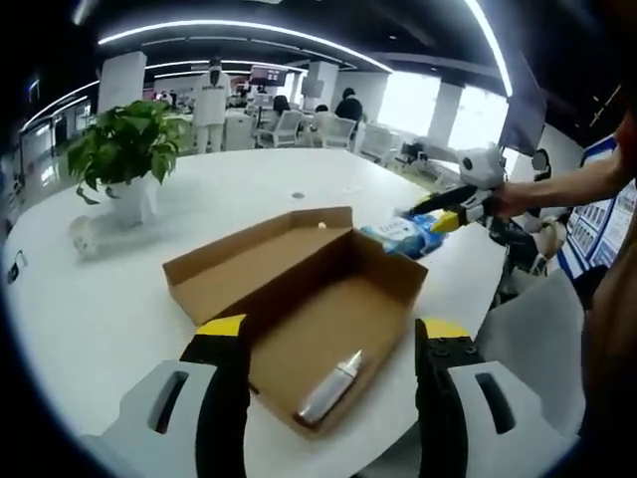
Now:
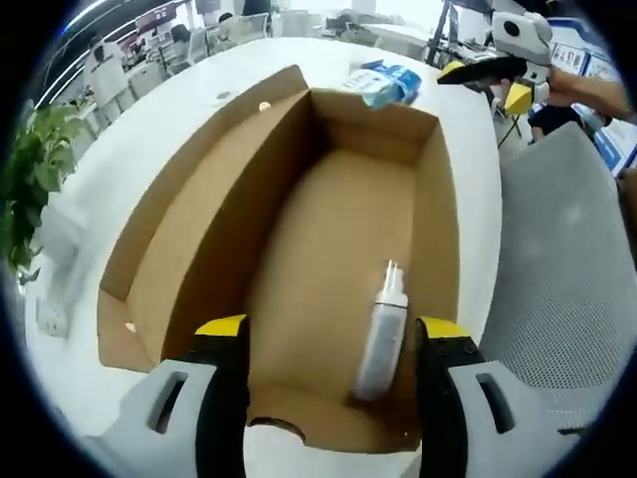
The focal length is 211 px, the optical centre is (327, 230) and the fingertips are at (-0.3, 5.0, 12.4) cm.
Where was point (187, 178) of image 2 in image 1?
[254, 246]
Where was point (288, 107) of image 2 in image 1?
[334, 236]
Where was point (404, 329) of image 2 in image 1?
[346, 389]
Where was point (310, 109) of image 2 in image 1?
[348, 241]
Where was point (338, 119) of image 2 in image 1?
[364, 254]
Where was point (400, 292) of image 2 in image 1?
[355, 368]
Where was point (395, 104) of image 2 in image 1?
[404, 254]
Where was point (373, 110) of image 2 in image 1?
[388, 255]
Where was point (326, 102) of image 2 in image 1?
[360, 240]
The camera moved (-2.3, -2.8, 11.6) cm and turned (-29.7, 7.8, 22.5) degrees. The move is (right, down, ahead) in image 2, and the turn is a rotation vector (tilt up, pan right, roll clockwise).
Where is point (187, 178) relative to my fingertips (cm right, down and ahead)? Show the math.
Match in image 1: (254, 246)
Lens distortion: too large to triangulate
Estimated depth ≈ 22.1 cm
Right of the camera ≈ -17.9 cm
Down from the camera ≈ -6.6 cm
From the fingertips = (right, down, depth) − fingertips = (-17.9, -6.6, 22.1) − (-0.3, 5.0, 12.4) = (-17.6, -11.6, 9.7) cm
Is that point where the fingertips would close? no
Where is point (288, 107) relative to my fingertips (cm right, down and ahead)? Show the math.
Match in image 1: (334, 236)
Lens distortion: too large to triangulate
Estimated depth ≈ 18.5 cm
Right of the camera ≈ -4.0 cm
Down from the camera ≈ -12.5 cm
From the fingertips = (right, down, depth) − fingertips = (-4.0, -12.5, 18.5) − (-0.3, 5.0, 12.4) = (-3.7, -17.5, 6.1) cm
Is that point where the fingertips would close? no
